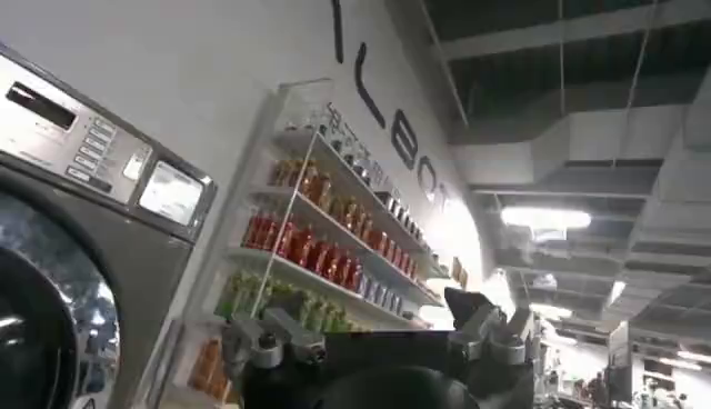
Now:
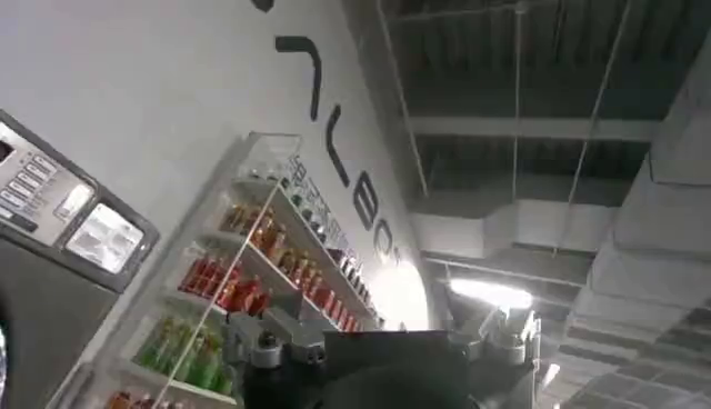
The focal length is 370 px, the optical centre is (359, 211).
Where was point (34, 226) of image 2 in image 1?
[109, 186]
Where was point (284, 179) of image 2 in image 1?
[322, 126]
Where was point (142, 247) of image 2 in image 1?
[204, 199]
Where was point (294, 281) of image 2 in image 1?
[347, 226]
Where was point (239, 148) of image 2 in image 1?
[272, 103]
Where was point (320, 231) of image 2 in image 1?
[364, 175]
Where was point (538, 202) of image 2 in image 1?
[591, 114]
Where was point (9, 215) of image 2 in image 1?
[86, 177]
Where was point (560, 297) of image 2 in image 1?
[622, 212]
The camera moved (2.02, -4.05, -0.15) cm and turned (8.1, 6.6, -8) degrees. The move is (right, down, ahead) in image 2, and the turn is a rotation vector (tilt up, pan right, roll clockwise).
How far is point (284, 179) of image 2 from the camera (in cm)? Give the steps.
Match in image 1: (322, 126)
Lens distortion: small
With the camera's turn undone = (322, 126) rotated by (-8.1, -6.6, 8) degrees = (288, 171)
Shift in y = 171 - 179 = -8 px, too small to triangulate
Estimated depth ≈ 191.2 cm
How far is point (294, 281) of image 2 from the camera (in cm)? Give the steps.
Match in image 1: (347, 226)
Lens distortion: small
With the camera's turn undone = (347, 226) rotated by (-8.1, -6.6, 8) degrees = (298, 274)
Shift in y = 274 - 281 = -7 px, too small to triangulate
Estimated depth ≈ 225.2 cm
